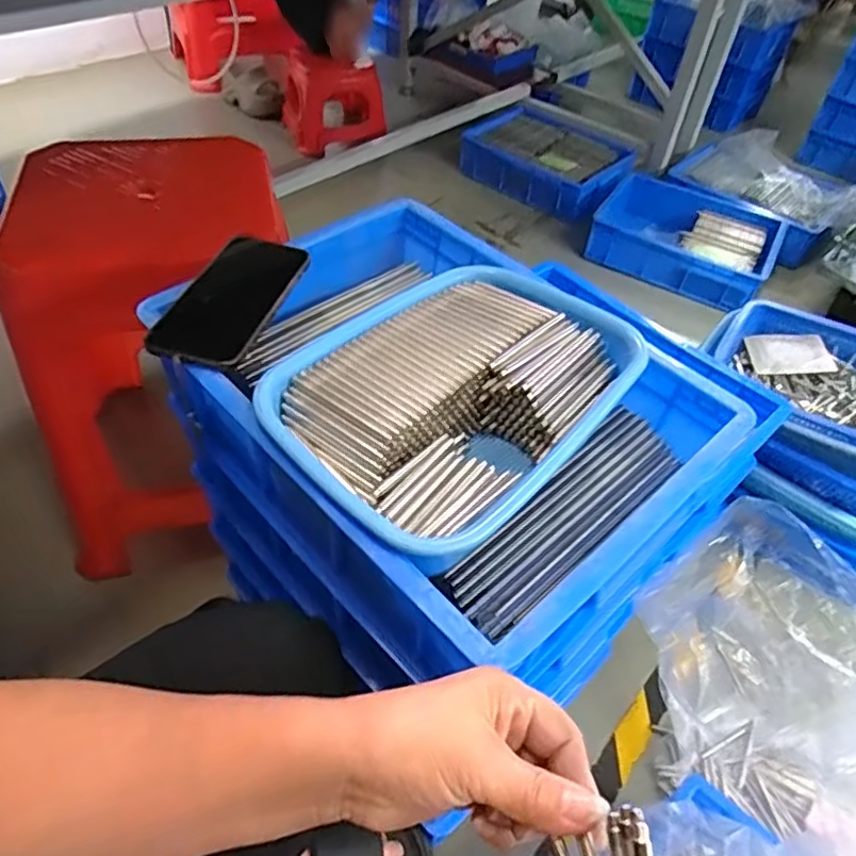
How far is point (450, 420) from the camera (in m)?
0.471
